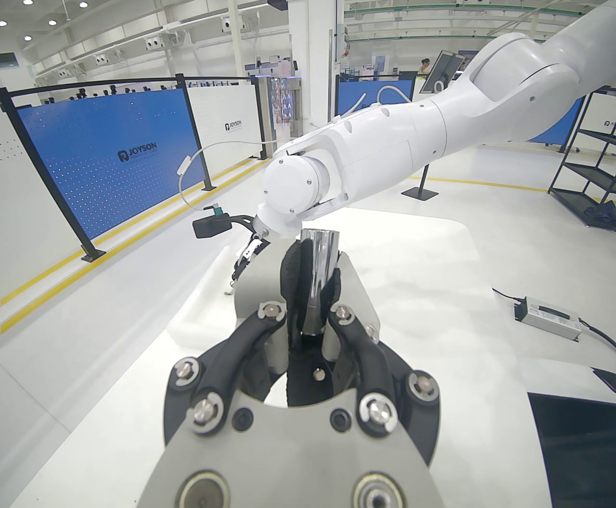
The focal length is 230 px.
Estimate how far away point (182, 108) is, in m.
2.27
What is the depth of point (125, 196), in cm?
196.9
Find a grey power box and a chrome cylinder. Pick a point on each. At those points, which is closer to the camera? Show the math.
Grey power box: at (544, 312), depth ~ 105.4 cm
Chrome cylinder: at (319, 242), depth ~ 10.6 cm
Compare the depths: 10.6 < 105.4
Closer: chrome cylinder
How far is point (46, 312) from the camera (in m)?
1.34
